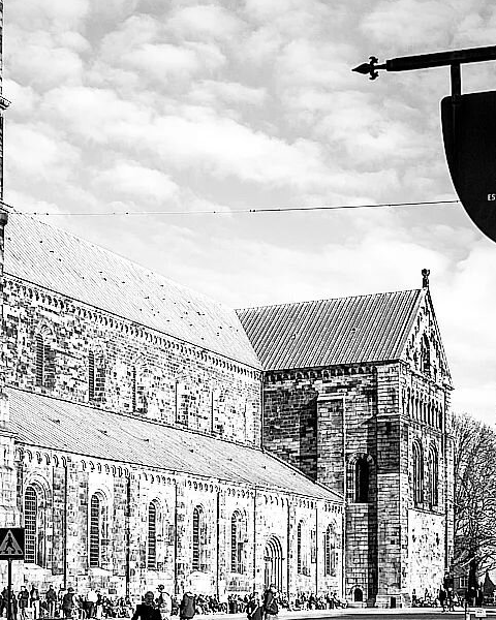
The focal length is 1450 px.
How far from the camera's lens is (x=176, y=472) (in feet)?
214

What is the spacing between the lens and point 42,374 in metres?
64.4

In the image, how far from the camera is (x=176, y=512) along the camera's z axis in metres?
64.5

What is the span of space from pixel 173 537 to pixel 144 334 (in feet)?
45.5

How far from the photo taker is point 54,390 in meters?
64.9

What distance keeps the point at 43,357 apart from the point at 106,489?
8.57 meters

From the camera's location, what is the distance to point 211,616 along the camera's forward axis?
58027 mm

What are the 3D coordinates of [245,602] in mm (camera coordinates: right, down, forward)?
(-128, 13694, 68042)

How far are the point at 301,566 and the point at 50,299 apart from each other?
77.8ft

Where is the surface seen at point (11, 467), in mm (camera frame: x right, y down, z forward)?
(-8007, 5340, 49131)

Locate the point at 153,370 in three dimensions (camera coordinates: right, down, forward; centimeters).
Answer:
(-492, 314, 7531)

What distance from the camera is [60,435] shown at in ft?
187

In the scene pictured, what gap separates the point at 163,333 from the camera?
76.8 metres

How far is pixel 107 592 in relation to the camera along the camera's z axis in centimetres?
5776

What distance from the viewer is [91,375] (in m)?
68.4

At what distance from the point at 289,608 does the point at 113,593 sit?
64.6ft

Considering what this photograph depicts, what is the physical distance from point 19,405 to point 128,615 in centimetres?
924

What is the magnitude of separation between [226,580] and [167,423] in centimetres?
1054
